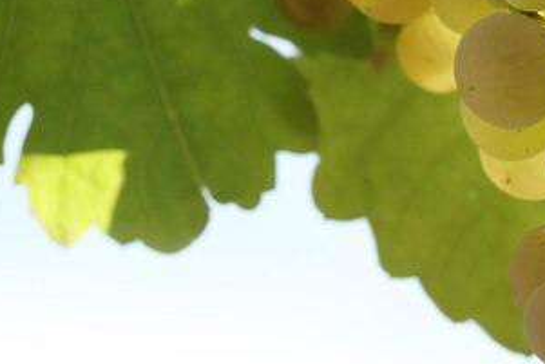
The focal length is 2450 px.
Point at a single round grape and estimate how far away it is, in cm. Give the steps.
Position in the image: (509, 69)
Endpoints: (487, 17), (531, 124)
Size in the image = √((531 - 487)² + (124 - 17)²) = 116 px
Physical size ≈ 1.4 cm
Distance = focal length · physical size / size in the image = 2450 · 1.4 / 116 = 29.6 cm
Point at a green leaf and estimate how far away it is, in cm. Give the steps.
Position in the image: (420, 191)
Endpoints: (319, 57), (522, 346)
Size in the image = √((522 - 319)² + (346 - 57)²) = 353 px
Physical size ≈ 6.1 cm
Distance = focal length · physical size / size in the image = 2450 · 6.1 / 353 = 42.3 cm
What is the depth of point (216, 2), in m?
0.422
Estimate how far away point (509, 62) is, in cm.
30.4
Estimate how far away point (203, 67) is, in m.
0.422
